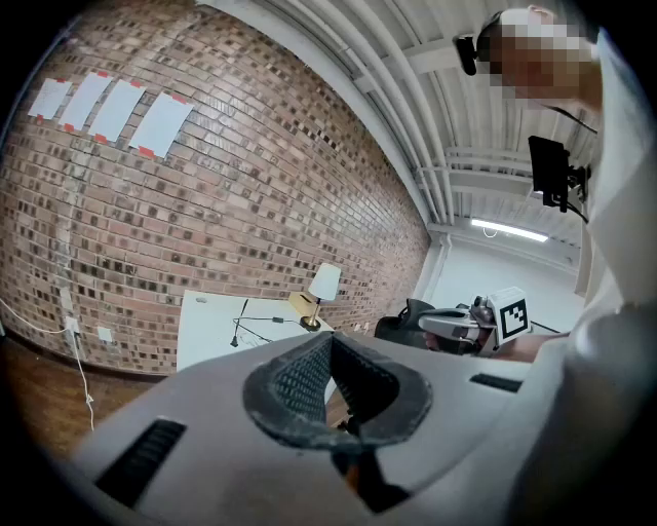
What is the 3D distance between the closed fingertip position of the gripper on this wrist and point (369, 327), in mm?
2455

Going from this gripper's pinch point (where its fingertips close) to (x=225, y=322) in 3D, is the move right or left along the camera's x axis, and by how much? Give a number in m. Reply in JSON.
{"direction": "left", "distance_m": 0.469}

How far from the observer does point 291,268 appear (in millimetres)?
1071

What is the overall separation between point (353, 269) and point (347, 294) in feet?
0.909

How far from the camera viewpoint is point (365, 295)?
6.201ft

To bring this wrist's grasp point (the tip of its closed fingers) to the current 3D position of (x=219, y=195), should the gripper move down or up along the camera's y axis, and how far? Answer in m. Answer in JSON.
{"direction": "up", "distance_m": 0.370}

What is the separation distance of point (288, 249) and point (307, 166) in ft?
1.841

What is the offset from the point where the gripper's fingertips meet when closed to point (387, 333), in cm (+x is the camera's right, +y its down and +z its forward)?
(28.4, 31.9, 58.6)

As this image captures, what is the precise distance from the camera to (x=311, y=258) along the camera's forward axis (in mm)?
1169

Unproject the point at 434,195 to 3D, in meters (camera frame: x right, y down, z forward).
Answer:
(1.659, -0.980, 2.051)

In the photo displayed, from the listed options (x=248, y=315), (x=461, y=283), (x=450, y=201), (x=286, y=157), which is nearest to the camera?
(x=248, y=315)

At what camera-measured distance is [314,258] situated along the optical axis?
118.6 cm

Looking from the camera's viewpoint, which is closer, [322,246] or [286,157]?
[286,157]

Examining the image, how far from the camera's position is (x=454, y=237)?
8.764ft

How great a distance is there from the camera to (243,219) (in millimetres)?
778

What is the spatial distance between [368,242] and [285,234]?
0.940m

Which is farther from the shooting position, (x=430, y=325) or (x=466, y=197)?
(x=466, y=197)

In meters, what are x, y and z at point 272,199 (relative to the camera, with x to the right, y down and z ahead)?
(-0.330, -0.345, 0.853)

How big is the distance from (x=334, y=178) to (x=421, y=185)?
1.741m

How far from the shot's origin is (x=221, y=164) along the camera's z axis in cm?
61.5

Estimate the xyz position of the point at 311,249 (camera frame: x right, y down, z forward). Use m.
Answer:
(-0.126, -0.069, 1.144)

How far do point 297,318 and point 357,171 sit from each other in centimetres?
126.0

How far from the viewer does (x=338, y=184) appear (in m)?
1.137

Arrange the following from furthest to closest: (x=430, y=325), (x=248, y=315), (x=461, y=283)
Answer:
1. (x=461, y=283)
2. (x=248, y=315)
3. (x=430, y=325)

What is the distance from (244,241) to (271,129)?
0.668 meters

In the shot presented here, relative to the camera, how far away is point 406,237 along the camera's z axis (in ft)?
7.454

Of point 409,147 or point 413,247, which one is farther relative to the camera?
point 413,247
